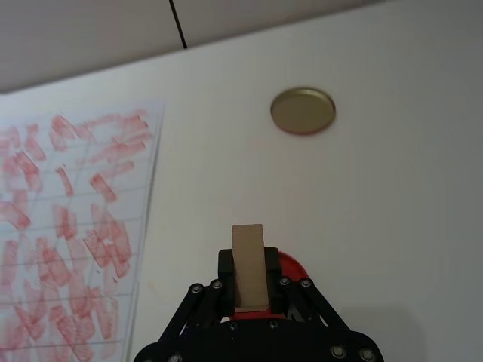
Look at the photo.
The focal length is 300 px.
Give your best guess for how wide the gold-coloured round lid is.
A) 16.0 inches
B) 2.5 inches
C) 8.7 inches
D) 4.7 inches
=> B) 2.5 inches
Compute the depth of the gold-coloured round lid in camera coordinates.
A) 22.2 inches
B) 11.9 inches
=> B) 11.9 inches
